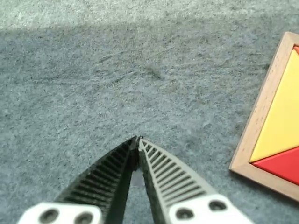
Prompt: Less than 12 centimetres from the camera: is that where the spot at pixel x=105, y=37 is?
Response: no

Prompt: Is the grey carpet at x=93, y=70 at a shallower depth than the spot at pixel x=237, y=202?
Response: no

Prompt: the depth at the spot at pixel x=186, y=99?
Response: About 0.175 metres from the camera.

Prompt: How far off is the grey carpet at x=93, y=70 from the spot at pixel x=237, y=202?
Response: Estimated: 0.160 metres.

